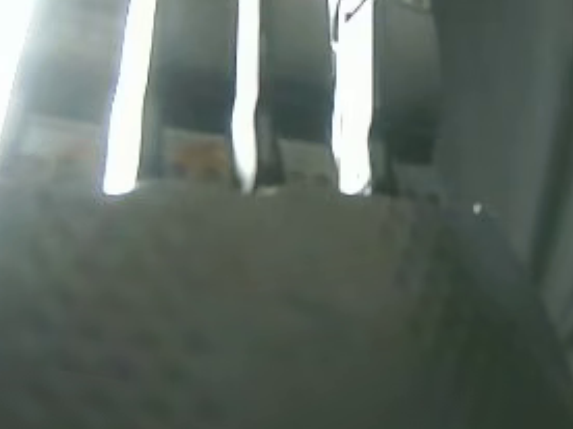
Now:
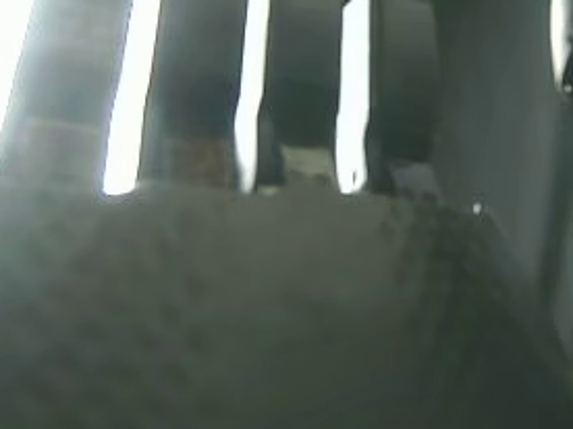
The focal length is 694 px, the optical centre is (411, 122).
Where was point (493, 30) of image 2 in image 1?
[501, 14]
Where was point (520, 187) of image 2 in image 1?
[518, 175]
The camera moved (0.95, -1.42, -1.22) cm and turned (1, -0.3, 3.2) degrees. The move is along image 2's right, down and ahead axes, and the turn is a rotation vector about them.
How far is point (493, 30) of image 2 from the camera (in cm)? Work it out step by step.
Match in image 1: (501, 14)
Lens distortion: small
Without the rotation = (501, 14) rotated by (-1, 0.3, -3.2) degrees = (499, 21)
Parallax in y = 21 − 30 = -9 px, too small to triangulate
Depth ≈ 124.6 cm
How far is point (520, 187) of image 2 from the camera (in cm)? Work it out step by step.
Match in image 1: (518, 175)
Lens distortion: small
Without the rotation = (518, 175) rotated by (-1, 0.3, -3.2) degrees = (525, 181)
Parallax in y = 181 − 187 = -6 px, too small to triangulate
Depth ≈ 133.1 cm
